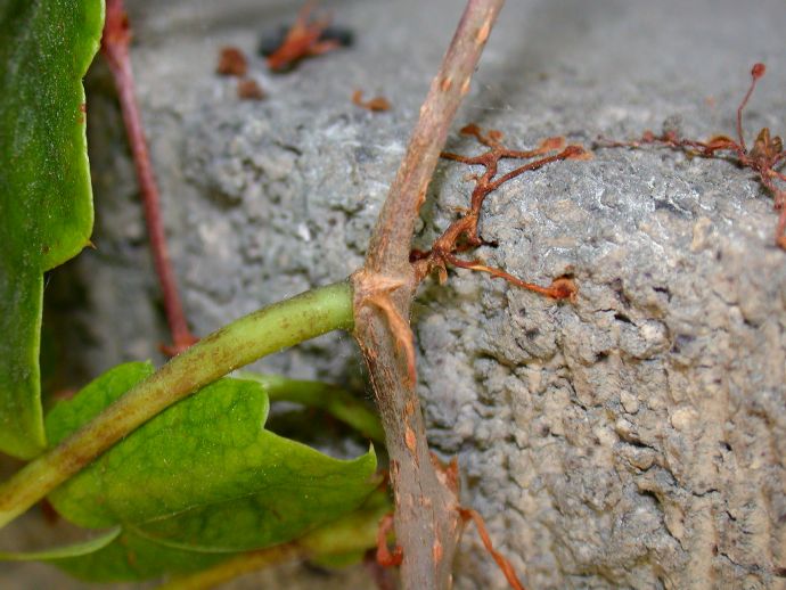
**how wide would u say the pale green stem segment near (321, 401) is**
0.002 m

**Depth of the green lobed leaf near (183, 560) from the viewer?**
0.116 m

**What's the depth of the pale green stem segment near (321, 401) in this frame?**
0.116 m

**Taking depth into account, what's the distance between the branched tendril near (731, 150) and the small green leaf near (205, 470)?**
0.050 m

